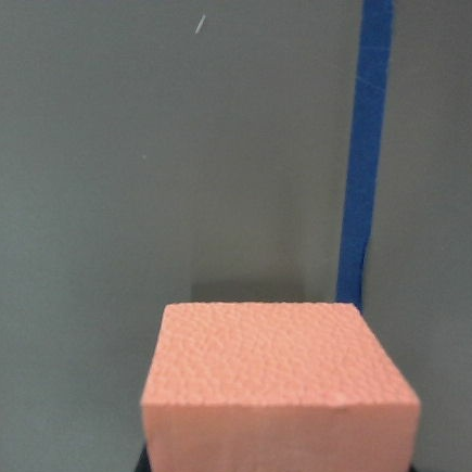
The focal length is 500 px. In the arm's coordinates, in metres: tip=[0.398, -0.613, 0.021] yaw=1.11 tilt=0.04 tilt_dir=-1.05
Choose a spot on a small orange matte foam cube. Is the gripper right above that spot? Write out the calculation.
Small orange matte foam cube: at (281, 412)
Spot straight below the gripper: (261, 410)
Offset right in the image ≈ 0.001 m
Offset up in the image ≈ 0.034 m
Image right, in the arm's axes = (cos(yaw), sin(yaw)) = (cos(1.11), sin(1.11)) = (0.445, 0.896)
Image up, in the arm's axes = (-sin(yaw), cos(yaw)) = (-0.896, 0.445)
Move = offset right · image right + offset up · image up = 0.001 · (0.445, 0.896) + 0.034 · (-0.896, 0.445) = (-0.030, 0.016) m
Goal = tip + move = (0.398, -0.613) + (-0.030, 0.016) = (0.368, -0.597) m
Distance to move = √((-0.030)² + 0.016²) = 0.034 m
Lined up (within 0.02 m)? 0.034 ≥ 0.02, so no
